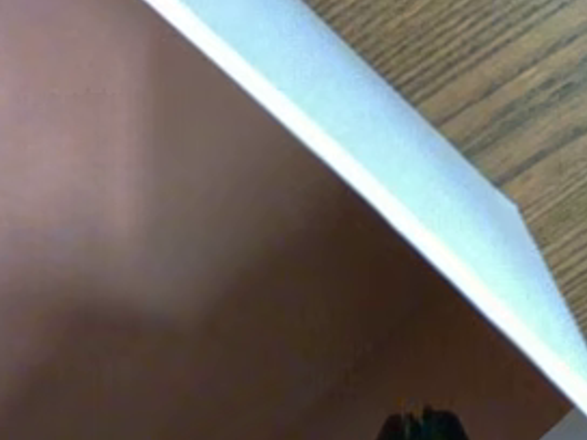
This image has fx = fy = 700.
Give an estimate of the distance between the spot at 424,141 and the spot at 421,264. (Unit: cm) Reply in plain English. In the real scene, the spot at 424,141 and the spot at 421,264 are separated by 4.6 cm, point to point.
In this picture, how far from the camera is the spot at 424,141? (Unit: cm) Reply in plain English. The depth at the spot at 424,141 is 13.6 cm.
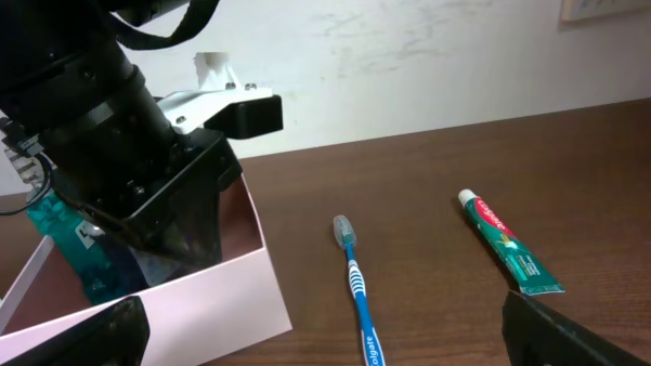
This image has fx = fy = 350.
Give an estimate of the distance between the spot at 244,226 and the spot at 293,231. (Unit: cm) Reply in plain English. In the real scene, the spot at 244,226 and the spot at 293,231 are separated by 6.3 cm, point to point.
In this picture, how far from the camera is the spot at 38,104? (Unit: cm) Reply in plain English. The depth at the spot at 38,104 is 13.7 cm.
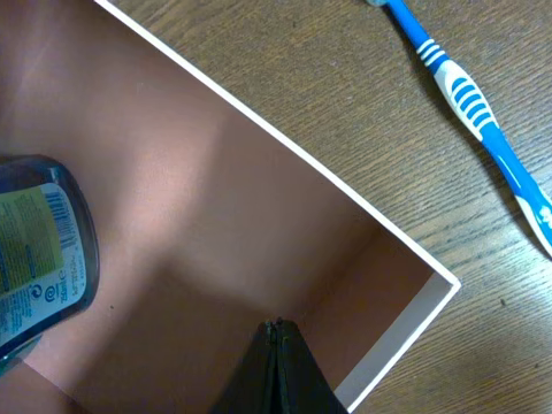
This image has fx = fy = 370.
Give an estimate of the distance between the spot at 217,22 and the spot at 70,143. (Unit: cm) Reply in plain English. In the real scene, the spot at 217,22 and the spot at 70,143 are separated by 9.8 cm, point to point.
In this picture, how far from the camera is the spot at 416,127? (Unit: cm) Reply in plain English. The depth at the spot at 416,127 is 17.7 cm.
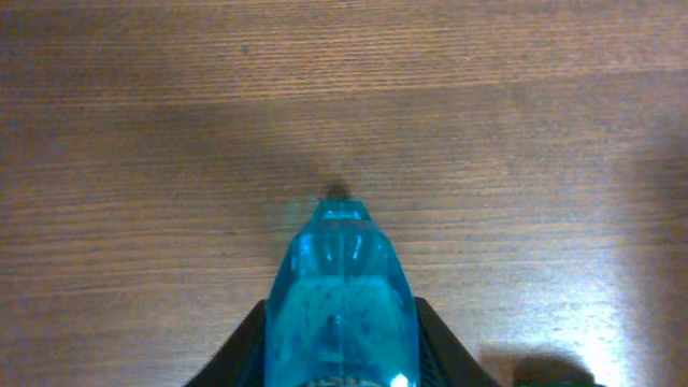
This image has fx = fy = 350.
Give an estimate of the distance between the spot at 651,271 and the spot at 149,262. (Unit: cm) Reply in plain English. In the real scene, the spot at 651,271 and the spot at 149,262 are separated by 29.6 cm, point to point.
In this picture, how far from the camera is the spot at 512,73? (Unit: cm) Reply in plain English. The depth at the spot at 512,73 is 19.7 cm.
